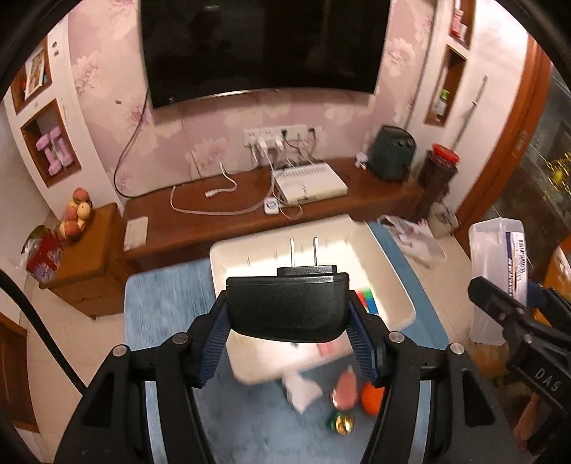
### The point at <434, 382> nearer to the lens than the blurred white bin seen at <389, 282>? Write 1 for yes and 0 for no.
1

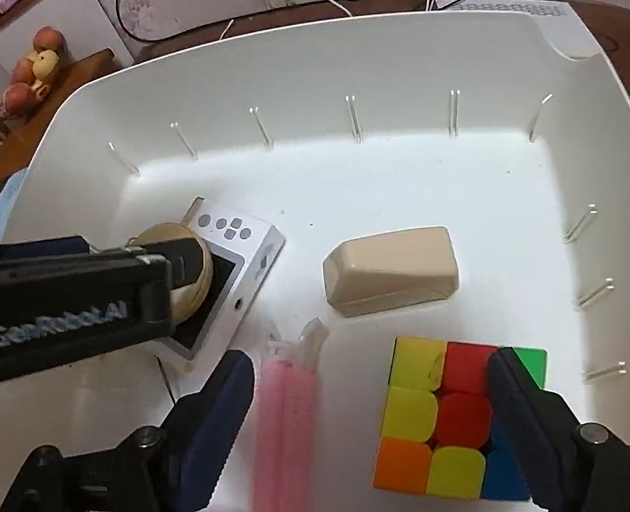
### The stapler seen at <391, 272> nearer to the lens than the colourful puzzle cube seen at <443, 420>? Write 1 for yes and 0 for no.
0

